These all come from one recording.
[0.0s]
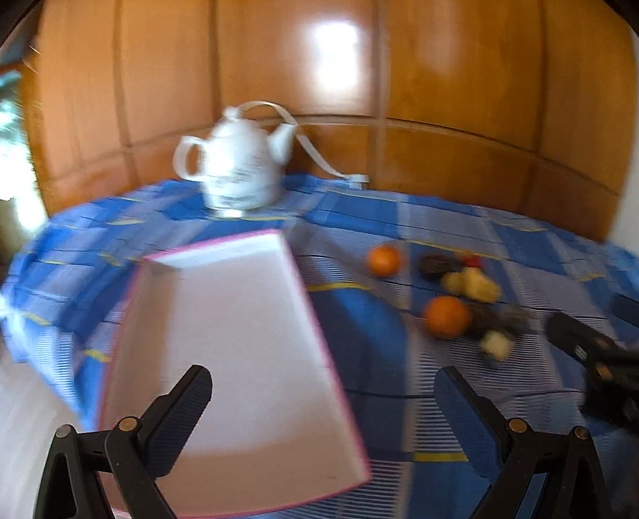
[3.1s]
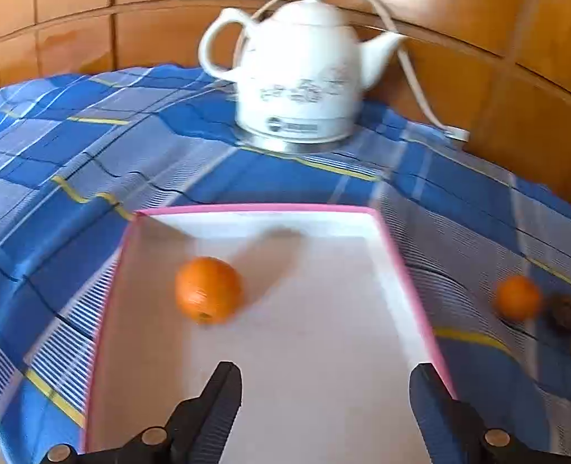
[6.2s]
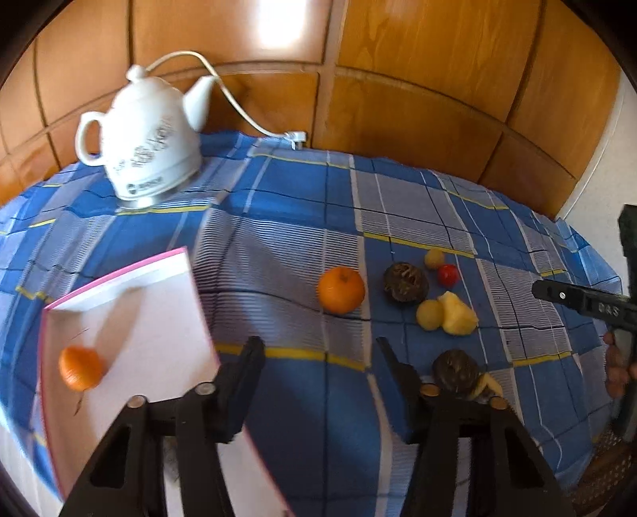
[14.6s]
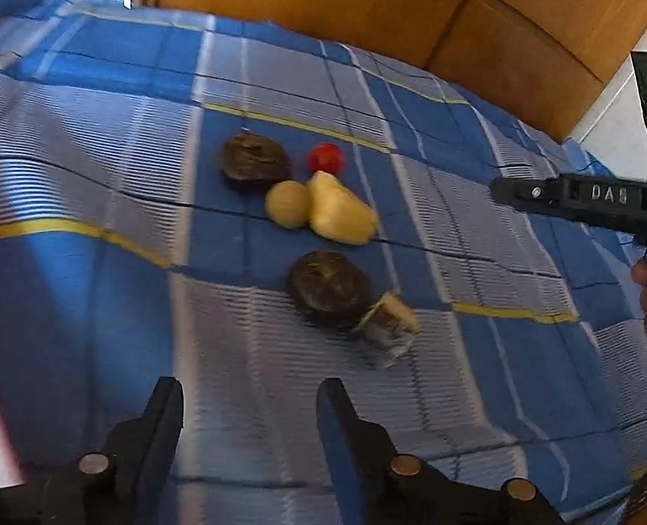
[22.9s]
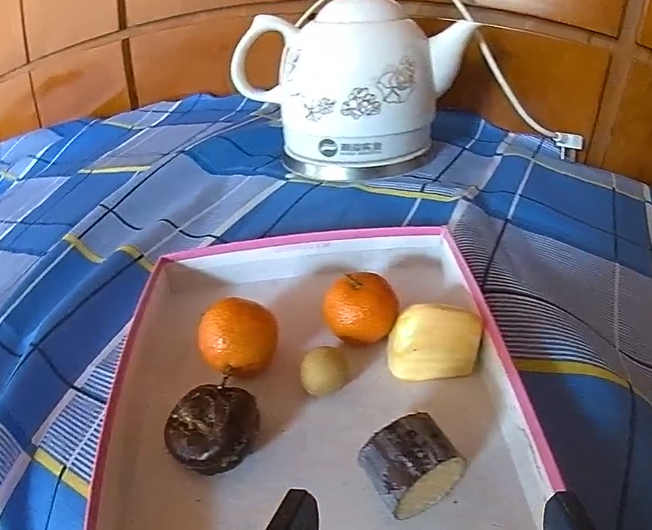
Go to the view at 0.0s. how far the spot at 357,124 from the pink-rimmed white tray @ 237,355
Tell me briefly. Close to 52.2cm.
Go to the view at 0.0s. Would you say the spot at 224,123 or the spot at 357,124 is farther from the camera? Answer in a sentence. The spot at 357,124 sits farther back.
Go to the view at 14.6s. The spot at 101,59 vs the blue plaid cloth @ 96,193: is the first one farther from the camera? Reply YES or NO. YES
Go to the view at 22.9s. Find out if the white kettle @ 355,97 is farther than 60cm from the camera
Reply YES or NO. NO
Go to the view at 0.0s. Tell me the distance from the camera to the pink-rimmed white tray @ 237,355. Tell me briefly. Roughly 21.5cm.
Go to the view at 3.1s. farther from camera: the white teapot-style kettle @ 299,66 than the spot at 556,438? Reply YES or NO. YES
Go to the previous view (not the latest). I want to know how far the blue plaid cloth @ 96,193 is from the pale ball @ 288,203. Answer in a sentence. It's about 10.9cm.
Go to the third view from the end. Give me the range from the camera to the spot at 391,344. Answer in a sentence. It's roughly 20.1cm from the lens.
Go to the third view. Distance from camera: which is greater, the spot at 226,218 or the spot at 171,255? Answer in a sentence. The more distant is the spot at 226,218.
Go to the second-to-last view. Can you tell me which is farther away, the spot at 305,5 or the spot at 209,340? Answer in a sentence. I'd go with the spot at 305,5.
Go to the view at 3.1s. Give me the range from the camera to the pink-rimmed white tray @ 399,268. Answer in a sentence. I'd say 22.1cm.
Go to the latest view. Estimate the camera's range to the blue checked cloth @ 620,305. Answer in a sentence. That's 27.2cm.
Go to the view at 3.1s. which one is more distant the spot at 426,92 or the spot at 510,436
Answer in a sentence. My answer is the spot at 426,92.
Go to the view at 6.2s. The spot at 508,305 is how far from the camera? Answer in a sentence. It's about 24.4cm away.
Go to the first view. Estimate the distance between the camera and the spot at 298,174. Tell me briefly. Roughly 62.4cm from the viewpoint.
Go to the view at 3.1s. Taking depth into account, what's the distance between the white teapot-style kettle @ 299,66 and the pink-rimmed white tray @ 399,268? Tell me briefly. Roughly 23.7cm in a straight line.
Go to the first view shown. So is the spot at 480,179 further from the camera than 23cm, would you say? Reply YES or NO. YES
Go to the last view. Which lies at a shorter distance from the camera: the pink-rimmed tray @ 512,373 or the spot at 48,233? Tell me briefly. The pink-rimmed tray @ 512,373.
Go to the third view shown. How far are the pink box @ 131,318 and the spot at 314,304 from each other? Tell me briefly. Looks like 17.2cm.
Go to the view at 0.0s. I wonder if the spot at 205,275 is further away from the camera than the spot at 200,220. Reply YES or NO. NO
